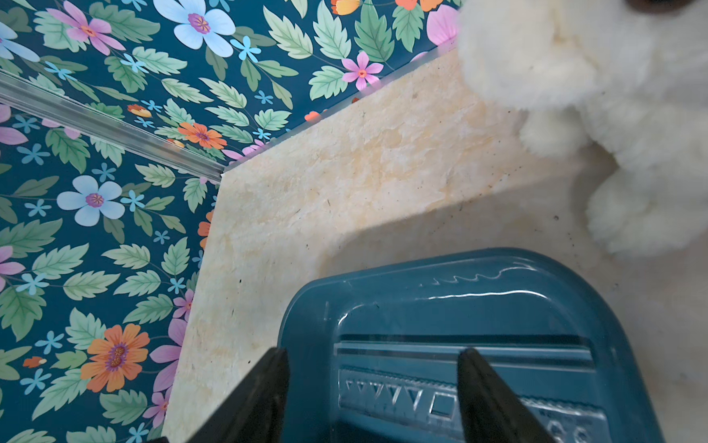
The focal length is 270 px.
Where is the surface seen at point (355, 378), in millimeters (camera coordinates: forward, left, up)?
(264, -2, -139)

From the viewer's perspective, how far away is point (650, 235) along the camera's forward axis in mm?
137

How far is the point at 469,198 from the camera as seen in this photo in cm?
23.7

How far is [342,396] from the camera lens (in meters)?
0.268

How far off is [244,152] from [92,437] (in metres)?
0.529

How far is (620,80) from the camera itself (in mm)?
87

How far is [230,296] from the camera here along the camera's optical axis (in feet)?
1.513

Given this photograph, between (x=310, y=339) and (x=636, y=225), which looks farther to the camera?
(x=310, y=339)

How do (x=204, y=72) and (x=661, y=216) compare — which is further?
(x=204, y=72)

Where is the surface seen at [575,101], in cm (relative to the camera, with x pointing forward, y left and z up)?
(10.2, -8.8, 4.5)

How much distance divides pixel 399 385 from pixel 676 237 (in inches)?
8.00

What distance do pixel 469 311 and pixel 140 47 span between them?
20.15 inches

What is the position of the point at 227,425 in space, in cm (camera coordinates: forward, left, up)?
(6.6, 2.9, -4.4)

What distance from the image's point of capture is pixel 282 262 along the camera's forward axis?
391 millimetres

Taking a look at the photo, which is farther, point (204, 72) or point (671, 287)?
point (204, 72)

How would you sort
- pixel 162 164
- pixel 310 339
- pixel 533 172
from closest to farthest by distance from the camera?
pixel 533 172
pixel 310 339
pixel 162 164

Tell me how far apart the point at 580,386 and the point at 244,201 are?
20.42 inches

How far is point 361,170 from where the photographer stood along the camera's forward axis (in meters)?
0.338

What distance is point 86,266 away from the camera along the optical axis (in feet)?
1.676

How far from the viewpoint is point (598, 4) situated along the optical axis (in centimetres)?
7.7

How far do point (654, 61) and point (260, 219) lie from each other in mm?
464

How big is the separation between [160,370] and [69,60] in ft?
1.715

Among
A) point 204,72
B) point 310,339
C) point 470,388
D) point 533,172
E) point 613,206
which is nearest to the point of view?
point 470,388
